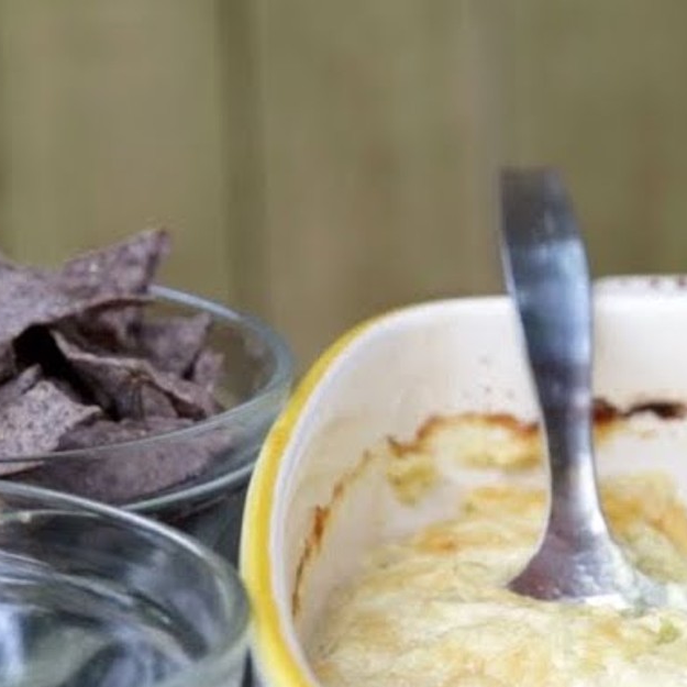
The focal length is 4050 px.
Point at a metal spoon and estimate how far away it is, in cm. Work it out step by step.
Position in the image: (562, 397)
Edges: (534, 167), (593, 601)
Size in the image = √((593 − 534)² + (601 − 167)²) = 438 px
Real size ≈ 12.3 cm
Depth = focal length × real size / size in the image = 4050 × 12.3 / 438 = 113.7 cm
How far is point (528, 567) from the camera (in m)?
1.092
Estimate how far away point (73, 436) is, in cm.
109.2
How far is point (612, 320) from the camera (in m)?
1.163
